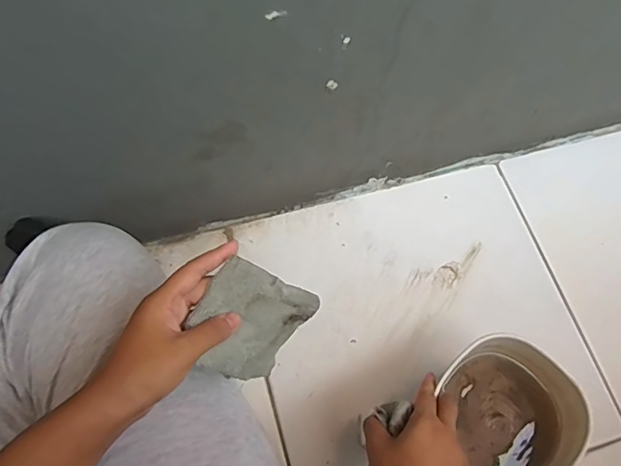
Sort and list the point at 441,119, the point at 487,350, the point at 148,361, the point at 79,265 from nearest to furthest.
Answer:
the point at 148,361 → the point at 79,265 → the point at 487,350 → the point at 441,119

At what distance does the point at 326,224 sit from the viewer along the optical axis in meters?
0.675

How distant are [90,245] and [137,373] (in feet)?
0.542

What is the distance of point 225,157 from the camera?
54.3 centimetres

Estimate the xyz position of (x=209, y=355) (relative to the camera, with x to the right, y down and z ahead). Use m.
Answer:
(-0.077, 0.094, 0.378)

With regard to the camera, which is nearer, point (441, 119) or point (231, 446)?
point (231, 446)

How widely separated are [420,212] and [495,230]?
105 mm

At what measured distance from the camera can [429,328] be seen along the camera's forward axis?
2.034ft

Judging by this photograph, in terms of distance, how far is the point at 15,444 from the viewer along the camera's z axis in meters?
0.316

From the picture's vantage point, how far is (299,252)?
659 mm

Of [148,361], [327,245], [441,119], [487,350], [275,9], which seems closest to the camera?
[148,361]

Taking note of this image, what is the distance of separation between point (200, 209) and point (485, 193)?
0.397 metres

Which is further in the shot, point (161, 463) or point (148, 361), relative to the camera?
point (161, 463)

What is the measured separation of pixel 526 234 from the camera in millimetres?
674

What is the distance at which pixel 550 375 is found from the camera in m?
0.491

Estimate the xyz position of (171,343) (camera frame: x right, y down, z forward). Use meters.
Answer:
(-0.096, 0.078, 0.344)

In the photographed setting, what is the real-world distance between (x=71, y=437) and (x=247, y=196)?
0.373m

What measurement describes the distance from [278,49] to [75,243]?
24.6 centimetres

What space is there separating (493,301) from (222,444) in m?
0.394

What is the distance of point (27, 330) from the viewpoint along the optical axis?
1.400 ft

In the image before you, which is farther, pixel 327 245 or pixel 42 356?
pixel 327 245

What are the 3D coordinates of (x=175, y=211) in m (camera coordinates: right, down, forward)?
(-0.166, -0.026, 0.621)

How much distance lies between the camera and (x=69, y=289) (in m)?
0.424
